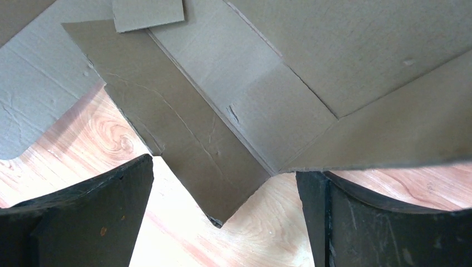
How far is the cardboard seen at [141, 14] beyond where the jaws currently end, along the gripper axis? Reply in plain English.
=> 113mm in the pointing direction.
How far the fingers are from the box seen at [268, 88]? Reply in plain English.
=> I'd put it at 64mm.
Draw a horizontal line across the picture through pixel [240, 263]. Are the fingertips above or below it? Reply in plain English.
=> The fingertips appear above pixel [240, 263] in the picture.
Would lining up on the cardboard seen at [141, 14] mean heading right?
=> no
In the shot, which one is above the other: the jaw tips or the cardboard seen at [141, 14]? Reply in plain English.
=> In the shot, the cardboard seen at [141, 14] is above the jaw tips.
